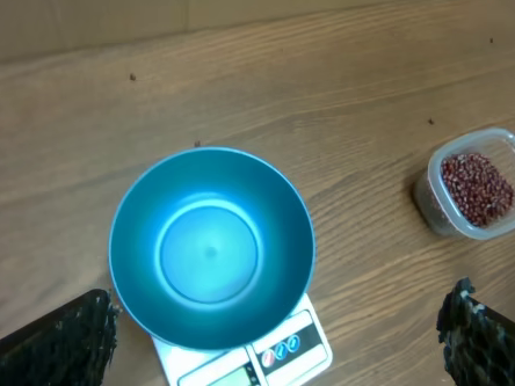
**Which sideways direction is away from the bright blue bowl located at (x=211, y=248) for the gripper, left or right?**
right

**Which direction in the image, down or up, should the scale located at (x=287, y=357) be moved toward the bright blue bowl located at (x=211, y=248)?**
up

